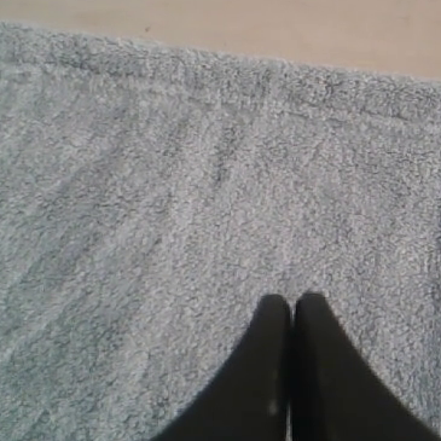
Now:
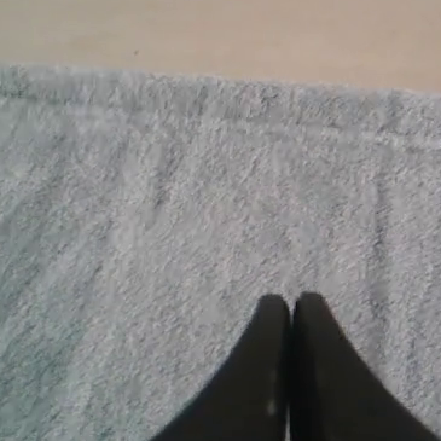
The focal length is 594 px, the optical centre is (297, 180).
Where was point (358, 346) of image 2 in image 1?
[417, 338]
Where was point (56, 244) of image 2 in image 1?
[115, 214]
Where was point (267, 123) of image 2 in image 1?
[330, 110]
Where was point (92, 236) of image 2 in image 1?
[151, 208]
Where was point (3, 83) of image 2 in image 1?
[64, 53]
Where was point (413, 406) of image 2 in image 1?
out of view
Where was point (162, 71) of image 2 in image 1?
[229, 50]
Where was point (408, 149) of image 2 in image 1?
out of view
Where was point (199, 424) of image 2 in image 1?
on the gripper
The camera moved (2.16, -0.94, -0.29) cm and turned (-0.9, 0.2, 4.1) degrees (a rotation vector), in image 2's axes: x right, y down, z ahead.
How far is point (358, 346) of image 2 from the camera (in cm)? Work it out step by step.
Match in image 1: (417, 338)
Lens distortion: small
With the camera's turn undone = (417, 338) rotated by (0.9, -0.2, -4.1) degrees = (425, 319)
Shift in x = 425 - 358 = 67 px
Pixels from centre = 425 - 297 = 128 px
Depth = (focal length * move right - pixels from centre * move ahead) / shift = (594 * 2.16 - 128 * (-0.29)) / 67 = (1283.04 - (-37.12)) / 67 = 1320.16 / 67 = 19.7 cm
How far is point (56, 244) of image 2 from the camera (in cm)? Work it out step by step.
Match in image 1: (115, 214)
Lens distortion: small
With the camera's turn undone = (115, 214) rotated by (0.9, -0.2, -4.1) degrees = (115, 218)
Shift in x = 115 - 56 = 59 px
Pixels from centre = 115 - 297 = -182 px
Depth = (focal length * move right - pixels from centre * move ahead) / shift = (594 * 2.16 - (-182) * (-0.29)) / 59 = (1283.04 - 52.78) / 59 = 1230.26 / 59 = 20.9 cm
